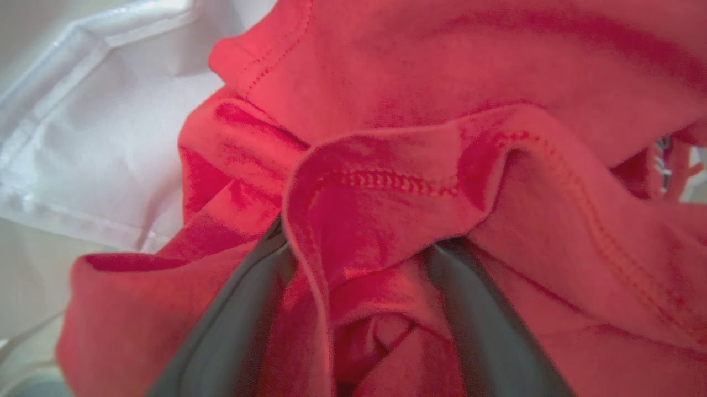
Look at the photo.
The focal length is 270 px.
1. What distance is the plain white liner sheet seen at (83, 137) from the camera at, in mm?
87
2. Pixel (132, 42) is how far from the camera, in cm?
8.8
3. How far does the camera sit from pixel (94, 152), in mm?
90
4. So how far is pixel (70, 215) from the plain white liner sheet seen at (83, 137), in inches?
1.1
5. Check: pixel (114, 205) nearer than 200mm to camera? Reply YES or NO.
YES.
